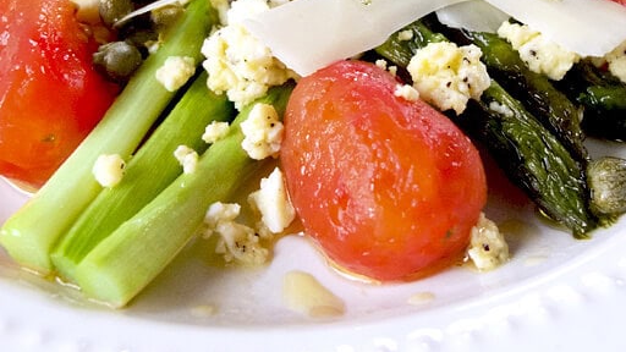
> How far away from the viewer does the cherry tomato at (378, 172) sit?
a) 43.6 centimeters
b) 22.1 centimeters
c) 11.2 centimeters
b) 22.1 centimeters
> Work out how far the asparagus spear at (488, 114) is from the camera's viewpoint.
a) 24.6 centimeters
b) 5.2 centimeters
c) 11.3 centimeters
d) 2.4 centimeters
a) 24.6 centimeters
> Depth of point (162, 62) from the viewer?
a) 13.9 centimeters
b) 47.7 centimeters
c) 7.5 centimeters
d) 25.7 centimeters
d) 25.7 centimeters
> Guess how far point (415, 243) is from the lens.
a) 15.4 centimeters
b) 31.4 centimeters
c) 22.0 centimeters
c) 22.0 centimeters
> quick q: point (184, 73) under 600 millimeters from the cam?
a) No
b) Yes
b) Yes
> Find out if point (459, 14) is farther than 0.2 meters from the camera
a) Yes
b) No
a) Yes
